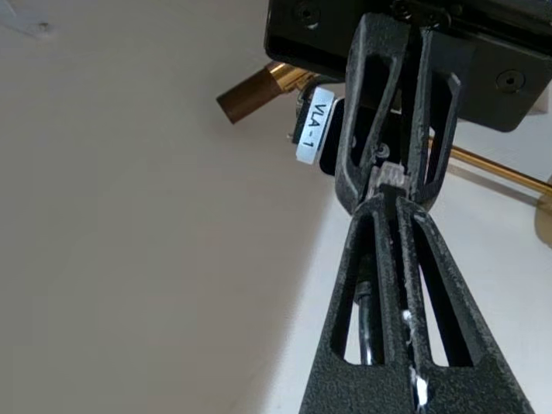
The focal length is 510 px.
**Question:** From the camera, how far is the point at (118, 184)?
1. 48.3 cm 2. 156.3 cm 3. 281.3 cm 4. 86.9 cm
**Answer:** 1.

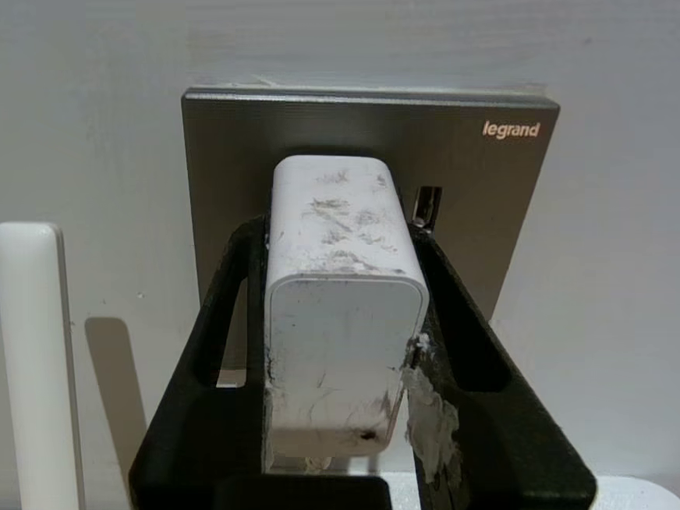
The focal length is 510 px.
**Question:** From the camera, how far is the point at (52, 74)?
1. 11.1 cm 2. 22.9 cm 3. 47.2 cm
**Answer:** 1.

